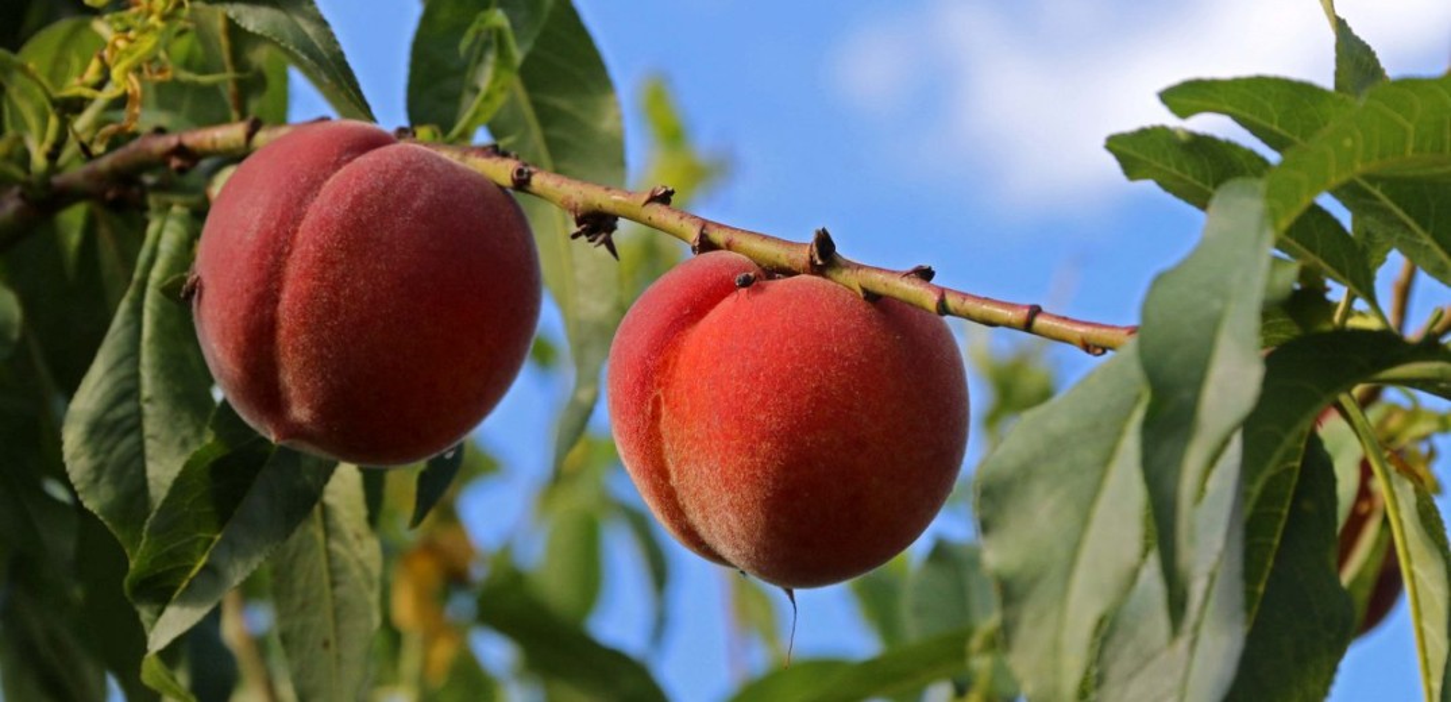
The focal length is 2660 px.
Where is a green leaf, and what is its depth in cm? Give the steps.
Position in the image: (1203, 367)
Edge pixels: (1173, 620), (1242, 180)
Span in pixels = sqrt((1242 - 1173)**2 + (620 - 180)**2) = 445 px
Real span ~ 7.5 cm
Distance = focal length * real span / span in pixels = 2660 * 7.5 / 445 = 44.8 cm
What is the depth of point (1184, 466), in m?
0.445
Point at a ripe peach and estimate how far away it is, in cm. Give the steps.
Position in the image: (786, 417)
Edge pixels: (612, 348), (950, 485)
Span in pixels = sqrt((950 - 612)**2 + (485 - 348)**2) = 365 px
Real span ~ 7.8 cm
Distance = focal length * real span / span in pixels = 2660 * 7.8 / 365 = 56.8 cm
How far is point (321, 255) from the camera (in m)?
0.601
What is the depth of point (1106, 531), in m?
0.460
